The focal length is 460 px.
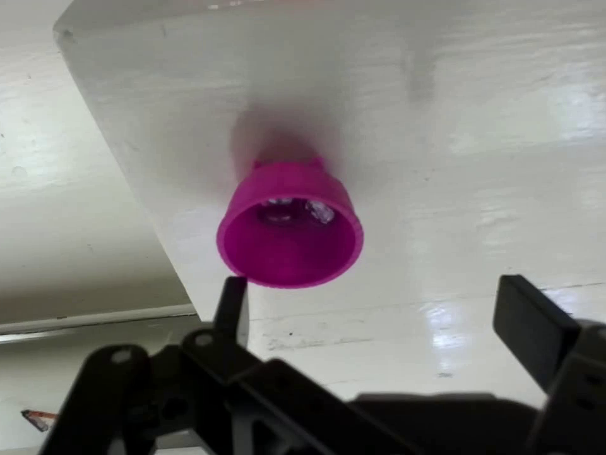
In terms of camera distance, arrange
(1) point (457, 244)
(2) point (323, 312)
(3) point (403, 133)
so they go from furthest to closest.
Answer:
1. (2) point (323, 312)
2. (1) point (457, 244)
3. (3) point (403, 133)

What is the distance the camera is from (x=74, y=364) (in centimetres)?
72.9

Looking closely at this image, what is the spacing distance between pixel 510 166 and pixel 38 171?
1.433 ft

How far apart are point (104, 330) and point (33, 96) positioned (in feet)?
1.22

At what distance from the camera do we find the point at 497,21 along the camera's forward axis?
0.16 m

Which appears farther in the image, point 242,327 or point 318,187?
point 318,187

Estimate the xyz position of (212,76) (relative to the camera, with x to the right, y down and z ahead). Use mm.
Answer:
(-34, -56, 170)

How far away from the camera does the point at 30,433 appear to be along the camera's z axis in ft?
3.09

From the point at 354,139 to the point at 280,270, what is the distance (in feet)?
0.22

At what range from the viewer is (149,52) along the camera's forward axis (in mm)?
162

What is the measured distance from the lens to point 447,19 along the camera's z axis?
6.27 inches

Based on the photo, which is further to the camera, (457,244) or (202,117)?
(457,244)

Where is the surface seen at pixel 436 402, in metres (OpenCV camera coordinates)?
(0.027, 0.036, 0.096)

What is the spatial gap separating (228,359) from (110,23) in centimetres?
12.2

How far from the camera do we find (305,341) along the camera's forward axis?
312mm

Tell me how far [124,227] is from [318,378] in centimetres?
29.0

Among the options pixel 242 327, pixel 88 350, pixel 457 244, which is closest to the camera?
pixel 242 327

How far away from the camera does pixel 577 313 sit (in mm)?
296

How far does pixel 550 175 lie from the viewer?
213 millimetres

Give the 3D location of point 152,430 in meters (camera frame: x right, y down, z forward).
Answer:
(-0.036, 0.049, 0.109)

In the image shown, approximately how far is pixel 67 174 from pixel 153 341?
313 mm

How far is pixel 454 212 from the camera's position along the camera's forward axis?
22.8 cm

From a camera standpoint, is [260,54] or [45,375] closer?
[260,54]
